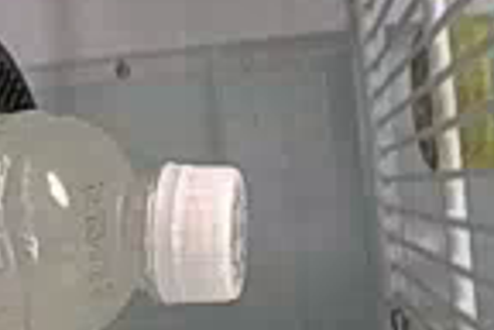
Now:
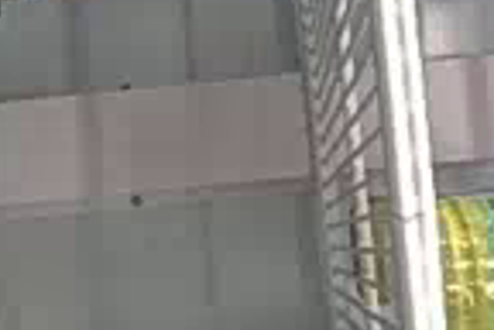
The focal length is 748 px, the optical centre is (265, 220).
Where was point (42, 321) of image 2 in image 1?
hidden
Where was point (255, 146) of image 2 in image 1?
out of view
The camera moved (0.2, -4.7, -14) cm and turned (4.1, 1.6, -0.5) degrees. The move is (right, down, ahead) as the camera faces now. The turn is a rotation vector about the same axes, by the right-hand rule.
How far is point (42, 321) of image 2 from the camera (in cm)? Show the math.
Match in image 1: hidden, so can't triangulate
Estimated depth ~ 61.4 cm
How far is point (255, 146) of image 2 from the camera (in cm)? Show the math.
Match in image 1: out of view, so can't triangulate
Estimated depth ~ 59.6 cm
